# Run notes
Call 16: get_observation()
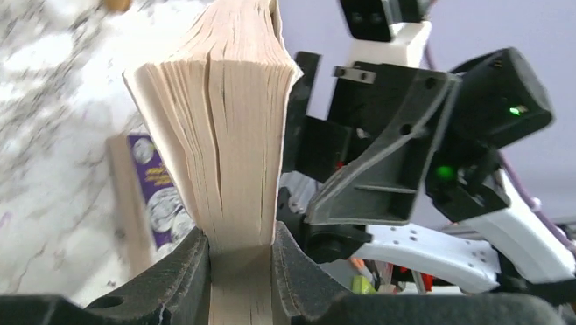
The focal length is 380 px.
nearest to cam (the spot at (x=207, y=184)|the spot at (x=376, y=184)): spot at (x=207, y=184)
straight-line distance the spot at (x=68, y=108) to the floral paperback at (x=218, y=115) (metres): 0.276
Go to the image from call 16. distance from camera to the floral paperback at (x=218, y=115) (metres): 0.107
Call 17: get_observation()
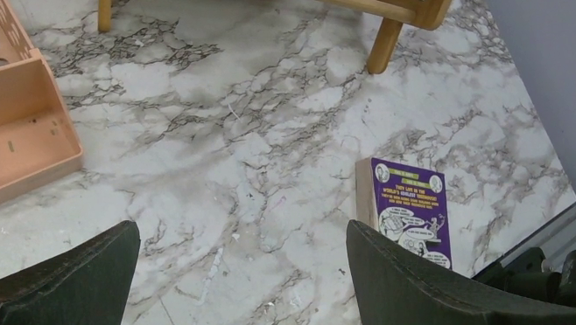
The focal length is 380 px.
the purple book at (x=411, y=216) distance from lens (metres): 0.466
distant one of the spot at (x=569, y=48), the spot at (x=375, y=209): spot at (x=569, y=48)
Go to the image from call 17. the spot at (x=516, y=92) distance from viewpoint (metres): 0.696
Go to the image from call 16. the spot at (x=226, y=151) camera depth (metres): 0.111
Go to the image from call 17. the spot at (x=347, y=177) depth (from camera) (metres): 0.468
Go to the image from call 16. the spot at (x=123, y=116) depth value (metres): 0.374
